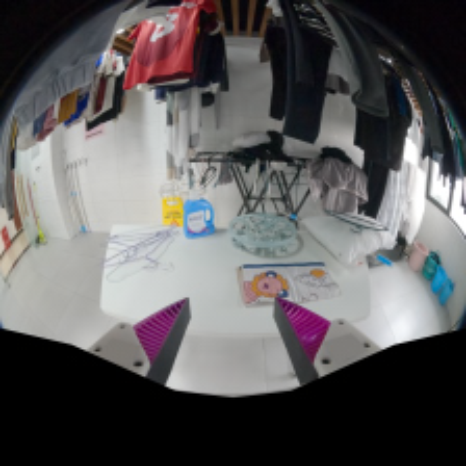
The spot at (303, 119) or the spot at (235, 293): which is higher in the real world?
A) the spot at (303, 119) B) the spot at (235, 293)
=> A)
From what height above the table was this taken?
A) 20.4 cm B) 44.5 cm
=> B)
